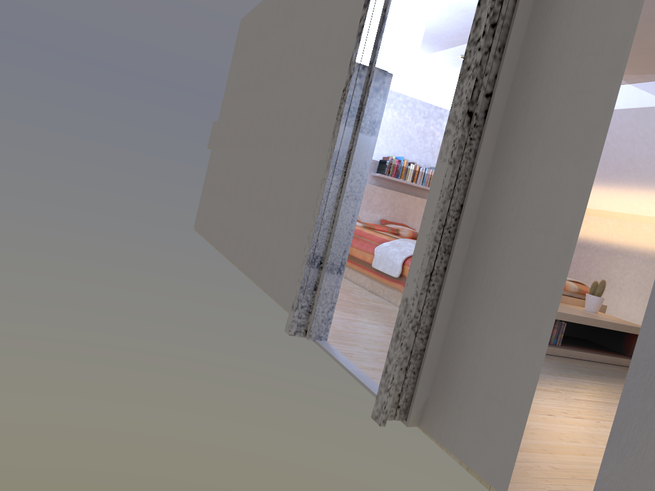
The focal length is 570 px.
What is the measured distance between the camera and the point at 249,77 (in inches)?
211

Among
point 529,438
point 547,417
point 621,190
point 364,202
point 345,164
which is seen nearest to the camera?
point 529,438

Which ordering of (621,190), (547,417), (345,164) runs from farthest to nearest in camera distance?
(621,190) → (345,164) → (547,417)

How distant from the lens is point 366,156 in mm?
2662

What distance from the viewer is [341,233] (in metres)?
2.68

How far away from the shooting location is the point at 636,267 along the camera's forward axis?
606 cm

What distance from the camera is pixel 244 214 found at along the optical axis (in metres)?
4.58

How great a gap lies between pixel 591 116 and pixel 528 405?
2.59 feet

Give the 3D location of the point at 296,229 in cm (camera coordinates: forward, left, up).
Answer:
(340, 19, 10)

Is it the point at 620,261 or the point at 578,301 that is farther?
the point at 620,261

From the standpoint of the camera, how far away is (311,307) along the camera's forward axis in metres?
2.72

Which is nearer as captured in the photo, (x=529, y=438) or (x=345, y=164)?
(x=529, y=438)

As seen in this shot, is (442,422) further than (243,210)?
No

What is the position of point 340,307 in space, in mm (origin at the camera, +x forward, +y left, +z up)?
(3754, -87, -408)

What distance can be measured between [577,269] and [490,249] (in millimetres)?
5577

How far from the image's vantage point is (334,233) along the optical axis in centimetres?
267

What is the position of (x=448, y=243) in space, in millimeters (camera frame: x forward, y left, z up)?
(1881, -402, 7)

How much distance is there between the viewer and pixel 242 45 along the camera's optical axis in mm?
5955

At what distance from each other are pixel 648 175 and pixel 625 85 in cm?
97

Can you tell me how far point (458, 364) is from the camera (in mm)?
1807

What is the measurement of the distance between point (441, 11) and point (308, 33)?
1.35 meters

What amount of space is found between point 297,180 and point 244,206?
1179 millimetres

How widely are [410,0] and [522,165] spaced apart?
4.26 ft
